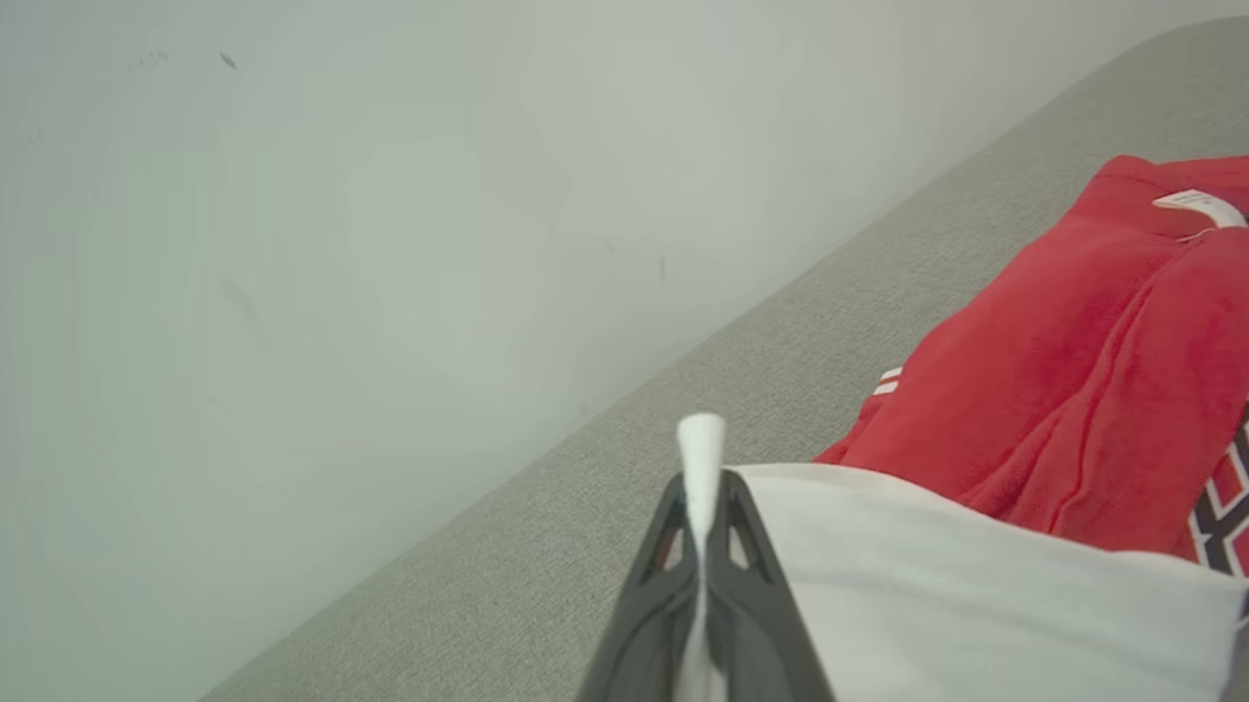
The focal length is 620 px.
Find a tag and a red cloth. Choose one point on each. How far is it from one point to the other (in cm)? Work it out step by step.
Tag: at (1193, 200), depth ≈ 23.5 cm
Red cloth: at (1171, 374), depth ≈ 17.6 cm
Difference in the image plane ≈ 9.4 cm
Depth difference = 23.5 − 17.6 = 5.9 cm
Distance = √(difference in the image plane² + depth difference²) = √(9.4² + 5.9²) = 11.1 cm
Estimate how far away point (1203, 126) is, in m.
0.382
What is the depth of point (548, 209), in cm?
46.4
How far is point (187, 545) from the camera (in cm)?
42.4
